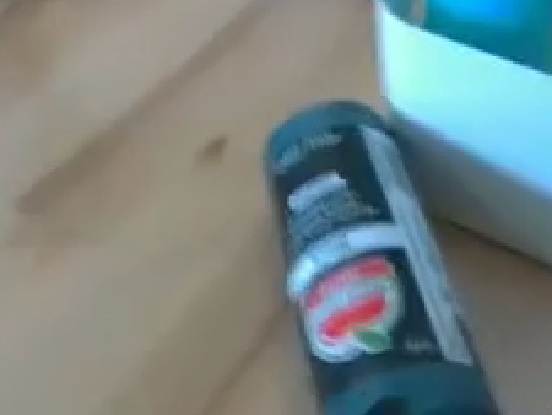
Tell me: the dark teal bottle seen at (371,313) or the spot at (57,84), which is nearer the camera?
The dark teal bottle seen at (371,313).

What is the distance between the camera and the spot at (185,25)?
41 cm.

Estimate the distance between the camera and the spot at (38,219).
32 cm.

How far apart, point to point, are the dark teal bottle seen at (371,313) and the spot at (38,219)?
16 cm.

